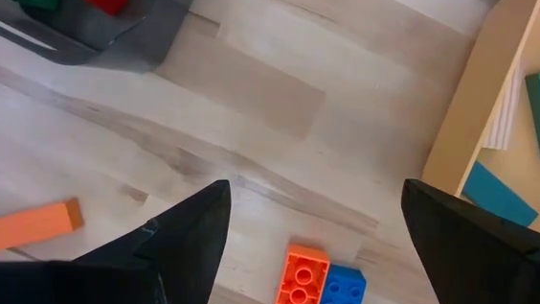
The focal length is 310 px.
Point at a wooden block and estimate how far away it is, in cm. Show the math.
Pixel: (33, 225)
Edges: (30, 209), (37, 240)
Span in the image = √((37 - 30)² + (240 - 209)²) = 32 px
Real span ≈ 2.5 cm
Distance from the camera = focal length × real span / span in the image = 310 × 2.5 / 32 = 24.2 cm
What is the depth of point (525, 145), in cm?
24.7
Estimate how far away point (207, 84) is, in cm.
24.3
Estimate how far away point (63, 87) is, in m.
0.241
